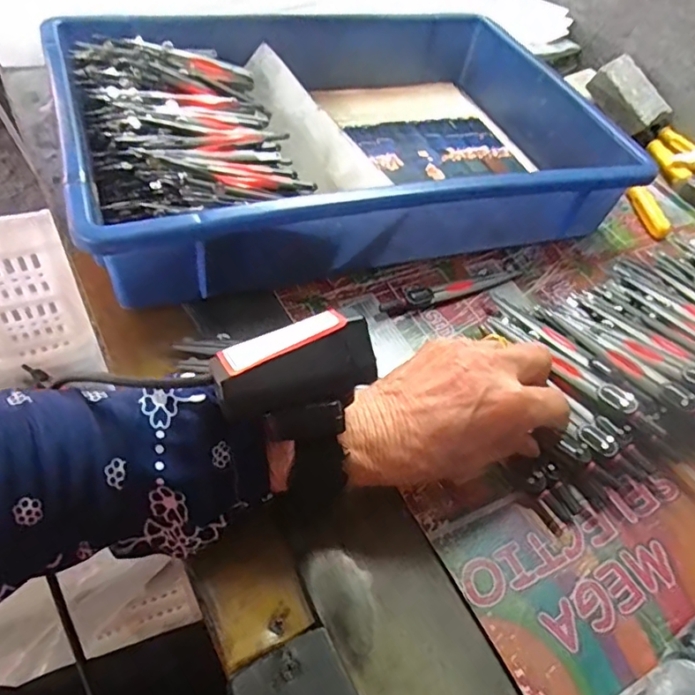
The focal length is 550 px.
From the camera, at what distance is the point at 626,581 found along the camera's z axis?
0.299 metres

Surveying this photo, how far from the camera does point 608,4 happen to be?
2.091 feet

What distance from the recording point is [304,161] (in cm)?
46.2

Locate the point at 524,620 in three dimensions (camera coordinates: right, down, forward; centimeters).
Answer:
(8.9, 13.7, 27.7)

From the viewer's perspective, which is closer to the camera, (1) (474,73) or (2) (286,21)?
(2) (286,21)

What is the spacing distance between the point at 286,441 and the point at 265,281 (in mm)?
165

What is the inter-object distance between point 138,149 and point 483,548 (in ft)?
1.036

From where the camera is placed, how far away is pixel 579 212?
1.469 feet

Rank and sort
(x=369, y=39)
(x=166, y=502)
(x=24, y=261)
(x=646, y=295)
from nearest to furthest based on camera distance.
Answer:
1. (x=166, y=502)
2. (x=646, y=295)
3. (x=369, y=39)
4. (x=24, y=261)

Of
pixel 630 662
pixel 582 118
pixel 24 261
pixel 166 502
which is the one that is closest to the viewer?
pixel 166 502

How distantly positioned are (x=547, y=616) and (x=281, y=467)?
15.8cm

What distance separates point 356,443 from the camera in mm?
262

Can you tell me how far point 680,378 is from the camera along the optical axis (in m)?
0.348

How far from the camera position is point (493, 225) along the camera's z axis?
0.432 meters

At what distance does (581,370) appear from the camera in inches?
13.85

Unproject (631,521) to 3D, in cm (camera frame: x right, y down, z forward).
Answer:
(16.5, 10.1, 32.2)

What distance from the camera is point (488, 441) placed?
27.1 cm

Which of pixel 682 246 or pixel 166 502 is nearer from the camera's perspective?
pixel 166 502

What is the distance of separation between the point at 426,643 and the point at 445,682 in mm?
18

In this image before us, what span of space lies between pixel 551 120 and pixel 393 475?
1.350 ft

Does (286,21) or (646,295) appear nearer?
(646,295)

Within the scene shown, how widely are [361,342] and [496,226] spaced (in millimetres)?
242

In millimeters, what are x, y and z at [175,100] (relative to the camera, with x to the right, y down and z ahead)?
(-121, -174, 390)
